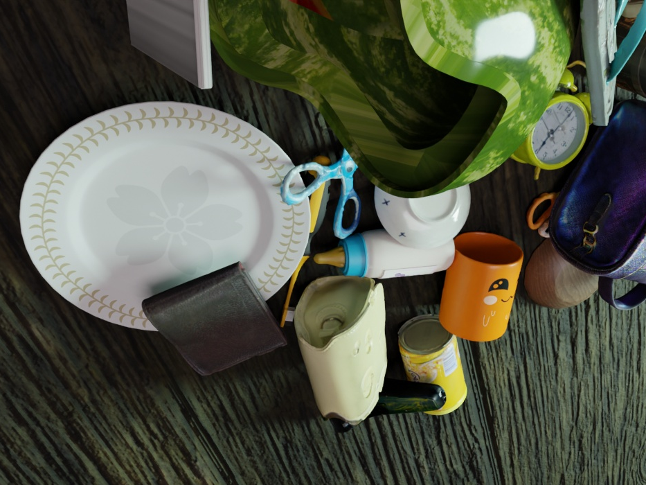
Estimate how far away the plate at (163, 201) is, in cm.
56.9
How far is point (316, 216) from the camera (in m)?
0.616
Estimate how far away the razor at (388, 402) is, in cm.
72.2
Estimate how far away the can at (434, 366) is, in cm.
74.4
